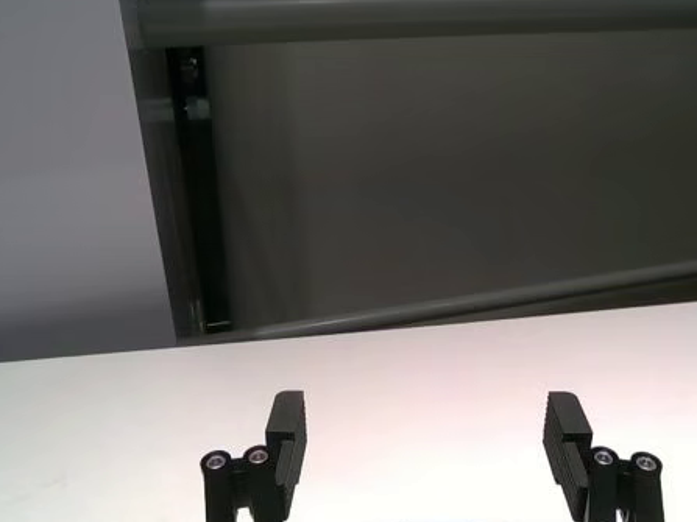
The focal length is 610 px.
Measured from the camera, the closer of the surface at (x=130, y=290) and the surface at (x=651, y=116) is the surface at (x=130, y=290).
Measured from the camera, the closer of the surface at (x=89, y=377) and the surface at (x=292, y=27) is the surface at (x=89, y=377).
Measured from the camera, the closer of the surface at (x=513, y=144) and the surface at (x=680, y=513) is the surface at (x=680, y=513).
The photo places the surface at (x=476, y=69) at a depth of 836 millimeters.
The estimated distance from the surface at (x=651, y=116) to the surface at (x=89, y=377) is 871 millimeters.
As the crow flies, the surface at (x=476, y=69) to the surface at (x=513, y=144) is 127 millimeters.
